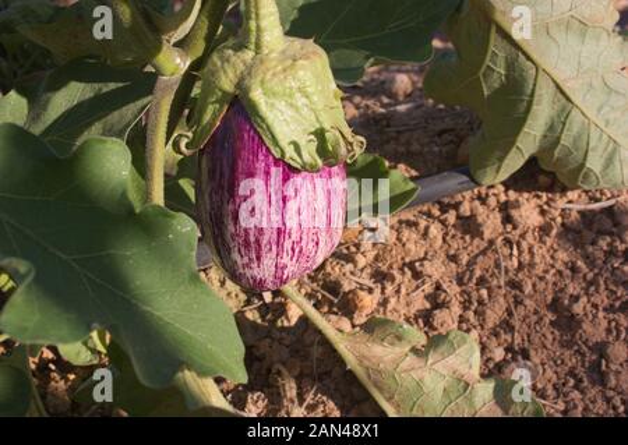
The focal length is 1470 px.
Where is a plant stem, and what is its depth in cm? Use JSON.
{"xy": [338, 346], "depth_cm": 96.4}
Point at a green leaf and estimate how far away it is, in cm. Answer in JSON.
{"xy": [430, 373], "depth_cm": 93.4}
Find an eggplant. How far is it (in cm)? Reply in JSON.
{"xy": [265, 207], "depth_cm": 83.4}
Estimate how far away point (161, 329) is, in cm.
79.8
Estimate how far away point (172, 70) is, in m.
0.90
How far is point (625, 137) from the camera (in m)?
1.04
